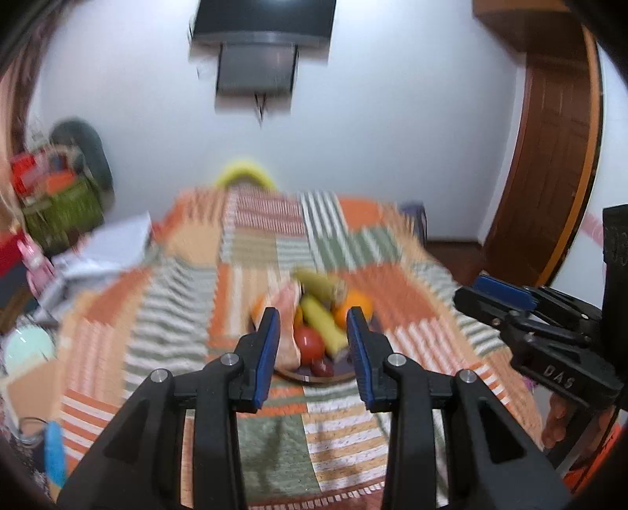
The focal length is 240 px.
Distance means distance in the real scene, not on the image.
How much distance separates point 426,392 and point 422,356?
30.8 cm

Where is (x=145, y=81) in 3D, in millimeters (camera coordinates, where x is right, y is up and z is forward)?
(-937, 944, 817)

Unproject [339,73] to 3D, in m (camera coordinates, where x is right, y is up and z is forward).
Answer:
(0.134, 0.982, 1.054)

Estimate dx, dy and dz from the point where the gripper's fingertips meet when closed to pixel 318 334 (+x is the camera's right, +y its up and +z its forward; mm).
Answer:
(4, -64, 152)

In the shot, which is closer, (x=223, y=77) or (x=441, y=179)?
(x=223, y=77)

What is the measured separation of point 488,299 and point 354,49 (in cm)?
144.8

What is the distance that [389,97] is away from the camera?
1.168 meters

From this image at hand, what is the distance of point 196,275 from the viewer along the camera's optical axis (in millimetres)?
396

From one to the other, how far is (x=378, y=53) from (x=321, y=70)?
0.377m

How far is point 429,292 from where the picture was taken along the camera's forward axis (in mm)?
443

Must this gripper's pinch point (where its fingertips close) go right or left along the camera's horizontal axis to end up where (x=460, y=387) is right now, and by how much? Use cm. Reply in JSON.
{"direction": "right", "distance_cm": 4.7}

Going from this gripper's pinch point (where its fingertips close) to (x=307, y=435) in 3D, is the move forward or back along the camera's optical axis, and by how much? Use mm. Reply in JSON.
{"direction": "forward", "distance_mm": 74}

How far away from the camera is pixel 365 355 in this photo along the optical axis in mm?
82

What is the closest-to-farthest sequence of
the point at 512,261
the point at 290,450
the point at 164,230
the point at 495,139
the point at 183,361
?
the point at 290,450
the point at 183,361
the point at 164,230
the point at 495,139
the point at 512,261

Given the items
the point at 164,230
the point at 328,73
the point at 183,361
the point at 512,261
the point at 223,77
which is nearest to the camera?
the point at 183,361

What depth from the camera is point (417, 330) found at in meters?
0.354

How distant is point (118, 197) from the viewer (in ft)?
3.669

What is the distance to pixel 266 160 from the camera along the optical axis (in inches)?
49.66

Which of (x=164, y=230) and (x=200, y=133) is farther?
(x=200, y=133)

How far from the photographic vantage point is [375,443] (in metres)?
0.198

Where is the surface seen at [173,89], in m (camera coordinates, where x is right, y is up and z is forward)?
(-0.759, 0.878, 0.906)

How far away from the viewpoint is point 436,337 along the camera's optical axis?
1.127 feet

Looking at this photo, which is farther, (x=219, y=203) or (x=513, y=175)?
(x=513, y=175)

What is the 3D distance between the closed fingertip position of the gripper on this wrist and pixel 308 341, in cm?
15.4

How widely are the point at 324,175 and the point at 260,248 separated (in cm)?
99.8

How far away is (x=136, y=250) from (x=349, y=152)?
3.947 feet

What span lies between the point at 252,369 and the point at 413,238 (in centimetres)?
65.9
